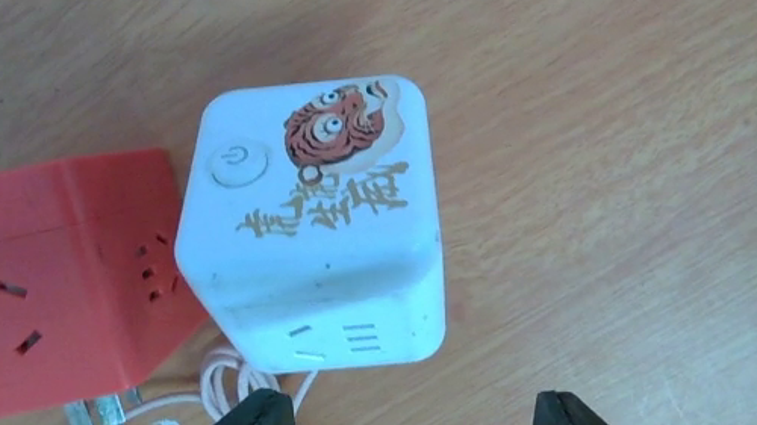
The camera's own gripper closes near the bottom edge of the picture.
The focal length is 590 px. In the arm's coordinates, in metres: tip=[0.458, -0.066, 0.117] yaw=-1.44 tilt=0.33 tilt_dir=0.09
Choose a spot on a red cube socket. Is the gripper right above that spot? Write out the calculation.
Red cube socket: at (37, 285)
Going straight down, the gripper lands at: (412, 334)
Gap right in the image ≈ -0.088 m
Gap up in the image ≈ 0.011 m
Image right, in the arm's axes = (cos(yaw), sin(yaw)) = (cos(-1.44), sin(-1.44)) = (0.130, -0.991)
Image up, in the arm's axes = (-sin(yaw), cos(yaw)) = (0.991, 0.130)
Move = gap right × image right + gap up × image up = -0.088 × (0.130, -0.991) + 0.011 × (0.991, 0.130) = (-0.001, 0.089) m
New position = tip + move = (0.458, -0.066) + (-0.001, 0.089) = (0.457, 0.023) m
Distance to move = √((-0.001)² + 0.089²) = 0.089 m
Lined up (within 0.02 m)? 0.089 ≥ 0.02, so no
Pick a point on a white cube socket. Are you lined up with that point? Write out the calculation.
White cube socket: at (317, 232)
Going straight down, the gripper lands at: (412, 334)
Gap right in the image ≈ -0.021 m
Gap up in the image ≈ 0.026 m
Image right, in the arm's axes = (cos(yaw), sin(yaw)) = (cos(-1.44), sin(-1.44)) = (0.130, -0.991)
Image up, in the arm's axes = (-sin(yaw), cos(yaw)) = (0.991, 0.130)
Move = gap right × image right + gap up × image up = -0.021 × (0.130, -0.991) + 0.026 × (0.991, 0.130) = (0.023, 0.024) m
New position = tip + move = (0.458, -0.066) + (0.023, 0.024) = (0.481, -0.042) m
Distance to move = √(0.023² + 0.024²) = 0.033 m
Lined up (within 0.02 m)? 0.033 ≥ 0.02, so no
